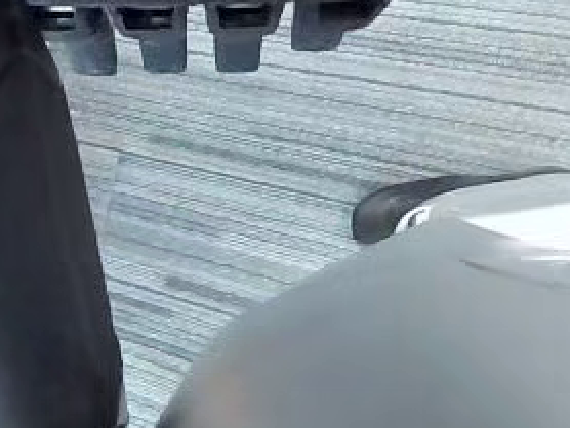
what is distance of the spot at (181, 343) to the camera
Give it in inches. The camera is 26.6 inches from the spot at (181, 343).
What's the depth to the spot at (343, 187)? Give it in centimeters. 64.2 centimeters or so.
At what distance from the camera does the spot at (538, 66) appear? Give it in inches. The camera is 24.0 inches from the spot at (538, 66).
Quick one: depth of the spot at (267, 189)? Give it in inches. Approximately 25.8 inches.
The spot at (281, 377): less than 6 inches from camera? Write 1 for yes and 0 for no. 1
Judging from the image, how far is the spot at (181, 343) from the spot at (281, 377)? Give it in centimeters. About 62.3 centimeters.
